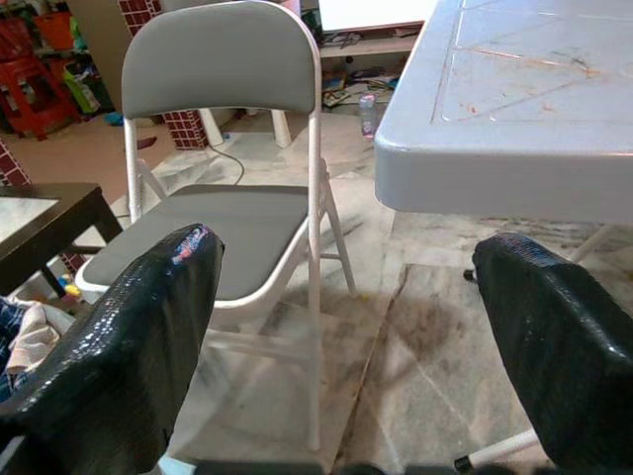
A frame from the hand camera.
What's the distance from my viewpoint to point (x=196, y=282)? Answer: approximately 8 cm
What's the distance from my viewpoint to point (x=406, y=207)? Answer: approximately 26 cm
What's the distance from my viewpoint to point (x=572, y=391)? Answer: approximately 7 cm
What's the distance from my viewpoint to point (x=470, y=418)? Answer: approximately 83 cm
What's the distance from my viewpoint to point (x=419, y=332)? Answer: approximately 101 cm
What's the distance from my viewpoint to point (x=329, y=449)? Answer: approximately 83 cm
